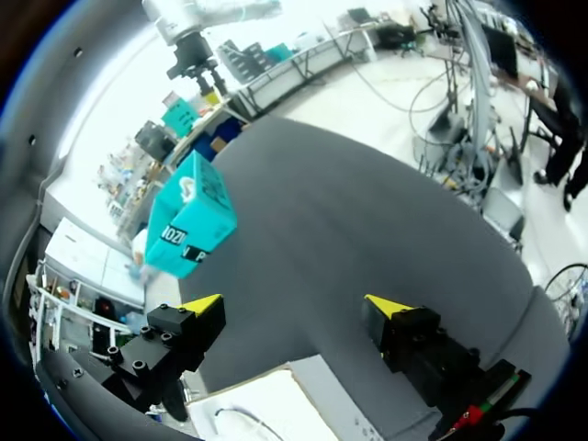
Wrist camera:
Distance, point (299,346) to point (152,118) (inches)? Straight line: 129.5 in.
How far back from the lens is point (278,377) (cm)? That's 18.7 cm.
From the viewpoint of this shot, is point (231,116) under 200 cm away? nope
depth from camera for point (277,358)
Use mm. I'd estimate 296 mm.
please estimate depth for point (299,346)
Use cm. About 29.2 cm.
